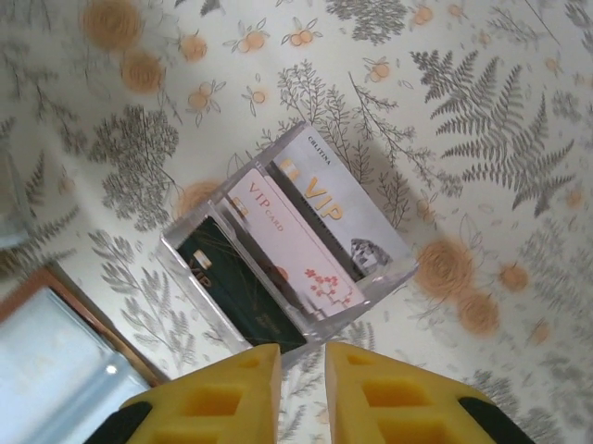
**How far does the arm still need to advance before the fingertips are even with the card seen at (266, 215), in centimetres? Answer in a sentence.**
The approach depth from the fingertips to the card seen at (266, 215) is about 11.4 centimetres.

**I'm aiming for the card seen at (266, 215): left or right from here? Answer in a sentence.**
Horizontally, the card seen at (266, 215) is offset from the gripper to the left.

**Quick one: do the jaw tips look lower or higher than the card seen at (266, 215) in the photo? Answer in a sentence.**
The jaw tips are lower in the photo.

